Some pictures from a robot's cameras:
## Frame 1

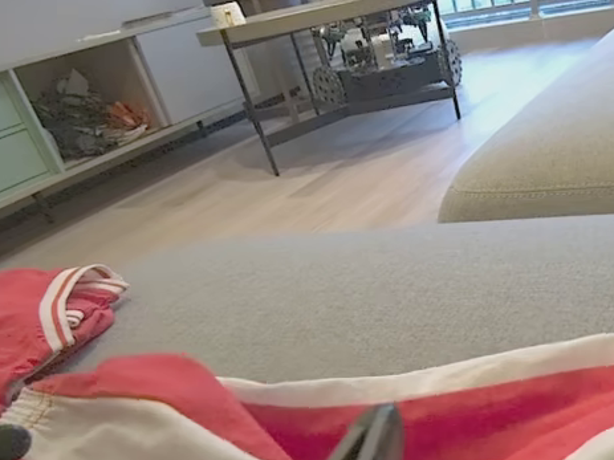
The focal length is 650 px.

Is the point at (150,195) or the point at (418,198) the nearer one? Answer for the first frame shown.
It's the point at (418,198).
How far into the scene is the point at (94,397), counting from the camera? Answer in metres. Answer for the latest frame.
Maybe 0.23 m.
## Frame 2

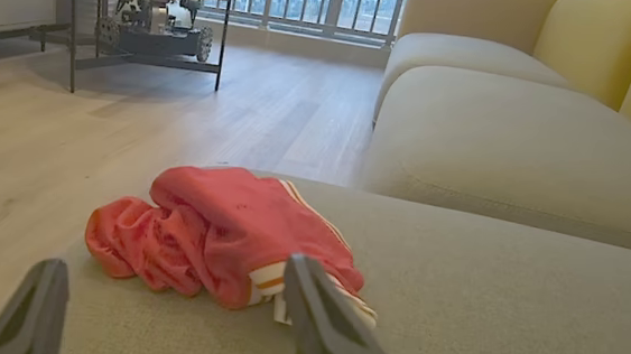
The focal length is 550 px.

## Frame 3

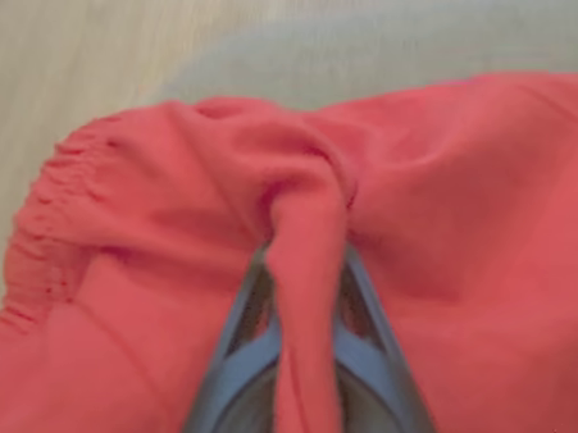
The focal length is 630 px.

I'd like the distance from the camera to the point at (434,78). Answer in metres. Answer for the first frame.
Estimated at 3.02 m.
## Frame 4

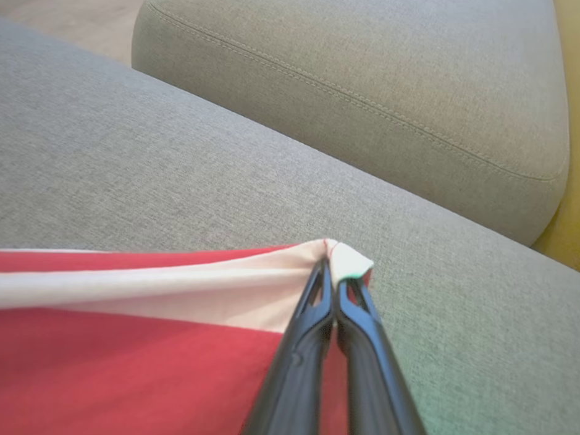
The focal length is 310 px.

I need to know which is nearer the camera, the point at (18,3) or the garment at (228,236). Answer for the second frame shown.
I'd say the garment at (228,236).
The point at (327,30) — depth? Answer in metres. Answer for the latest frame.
Depth: 0.29 m.
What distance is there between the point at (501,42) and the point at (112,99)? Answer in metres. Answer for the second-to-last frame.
That's roughly 0.66 m.
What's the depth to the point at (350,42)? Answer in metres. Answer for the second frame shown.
It's roughly 4.21 m from the lens.
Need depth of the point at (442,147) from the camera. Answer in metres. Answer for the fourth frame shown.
The depth is 0.29 m.
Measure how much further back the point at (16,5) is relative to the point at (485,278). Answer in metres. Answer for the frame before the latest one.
About 0.85 m.
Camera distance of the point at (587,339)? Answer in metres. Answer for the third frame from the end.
I'd say 0.40 m.
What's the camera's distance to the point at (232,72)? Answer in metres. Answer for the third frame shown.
I'd estimate 0.30 m.
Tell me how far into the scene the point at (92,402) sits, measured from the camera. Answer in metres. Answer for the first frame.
Around 0.23 m.
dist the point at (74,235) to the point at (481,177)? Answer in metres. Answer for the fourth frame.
About 0.33 m, straight-line.
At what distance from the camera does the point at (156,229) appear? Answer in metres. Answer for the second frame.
The camera is 0.36 m from the point at (156,229).
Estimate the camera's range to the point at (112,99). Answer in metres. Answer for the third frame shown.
Roughly 0.83 m from the viewpoint.
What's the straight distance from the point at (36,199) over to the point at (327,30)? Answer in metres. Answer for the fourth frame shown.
About 0.26 m apart.
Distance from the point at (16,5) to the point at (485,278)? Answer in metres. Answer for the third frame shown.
About 1.03 m apart.
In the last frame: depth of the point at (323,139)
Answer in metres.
That's 0.33 m.
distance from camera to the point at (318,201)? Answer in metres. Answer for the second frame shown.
Roughly 0.55 m.
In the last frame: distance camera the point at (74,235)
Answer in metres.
About 0.17 m from the camera.
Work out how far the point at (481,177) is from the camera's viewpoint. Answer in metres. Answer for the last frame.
The point at (481,177) sits about 0.29 m away.
